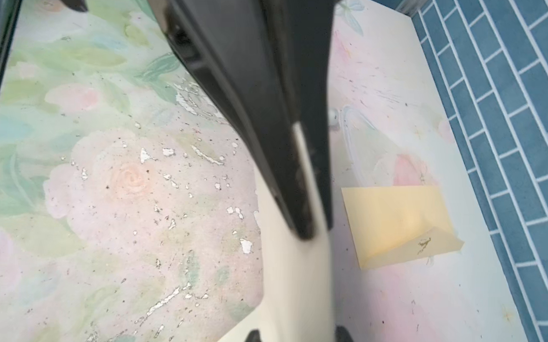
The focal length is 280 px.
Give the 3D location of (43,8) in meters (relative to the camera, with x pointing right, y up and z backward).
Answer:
(-0.251, 0.167, -0.338)

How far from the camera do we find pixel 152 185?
306mm

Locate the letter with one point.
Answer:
(294, 284)

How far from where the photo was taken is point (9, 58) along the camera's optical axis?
305mm

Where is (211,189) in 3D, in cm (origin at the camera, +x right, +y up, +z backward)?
(-7.0, -2.1, -32.8)

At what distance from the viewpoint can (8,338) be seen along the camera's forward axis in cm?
22.4

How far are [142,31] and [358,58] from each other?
0.374 m

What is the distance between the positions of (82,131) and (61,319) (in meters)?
0.165

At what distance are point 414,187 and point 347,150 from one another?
14.1cm

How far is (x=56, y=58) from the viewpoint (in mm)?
322

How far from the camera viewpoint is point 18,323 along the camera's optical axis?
229mm

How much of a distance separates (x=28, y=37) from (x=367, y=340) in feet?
1.607

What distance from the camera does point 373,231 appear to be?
15.61 inches

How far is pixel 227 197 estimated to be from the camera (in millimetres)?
332

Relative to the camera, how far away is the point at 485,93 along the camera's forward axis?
0.557 meters

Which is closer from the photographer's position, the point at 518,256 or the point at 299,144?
the point at 299,144

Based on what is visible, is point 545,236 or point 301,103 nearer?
point 301,103

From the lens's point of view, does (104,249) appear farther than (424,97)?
No
